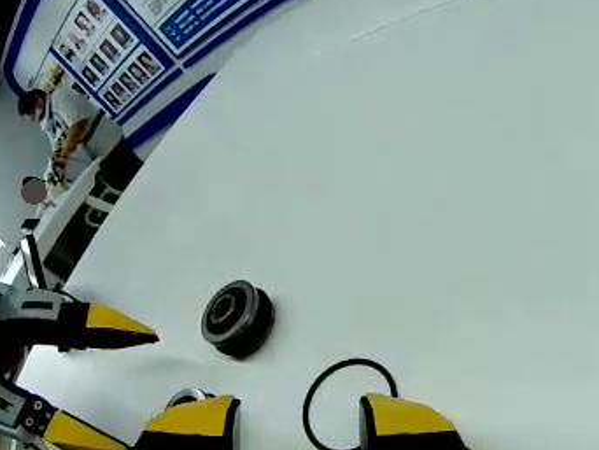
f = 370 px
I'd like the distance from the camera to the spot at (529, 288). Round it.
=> Its depth is about 13 cm.
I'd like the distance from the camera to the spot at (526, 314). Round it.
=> Its depth is about 12 cm.
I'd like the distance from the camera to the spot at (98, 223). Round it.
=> Its depth is about 200 cm.
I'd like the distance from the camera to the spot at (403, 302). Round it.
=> Its depth is about 16 cm.
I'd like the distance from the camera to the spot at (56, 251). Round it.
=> Its depth is about 207 cm.
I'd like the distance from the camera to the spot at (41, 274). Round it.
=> Its depth is about 36 cm.
